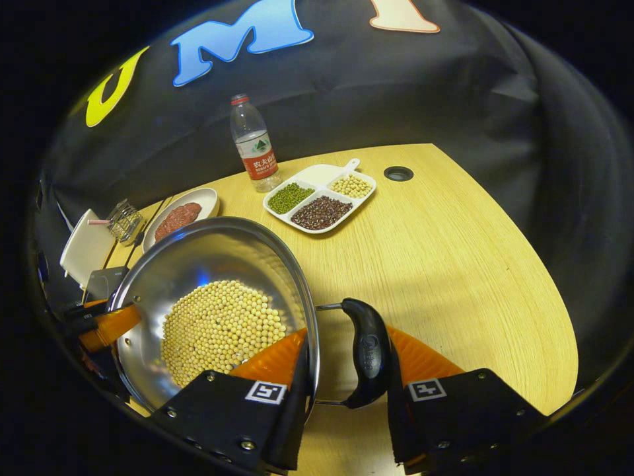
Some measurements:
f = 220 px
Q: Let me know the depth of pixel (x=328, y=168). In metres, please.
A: 0.380 m
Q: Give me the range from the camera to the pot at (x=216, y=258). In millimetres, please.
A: 234 mm
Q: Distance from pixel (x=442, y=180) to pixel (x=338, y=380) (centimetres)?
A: 35.9 cm
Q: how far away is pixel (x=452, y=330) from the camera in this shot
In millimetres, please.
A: 149 mm
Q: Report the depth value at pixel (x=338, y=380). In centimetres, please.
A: 14.7 cm
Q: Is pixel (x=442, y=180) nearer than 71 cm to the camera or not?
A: yes
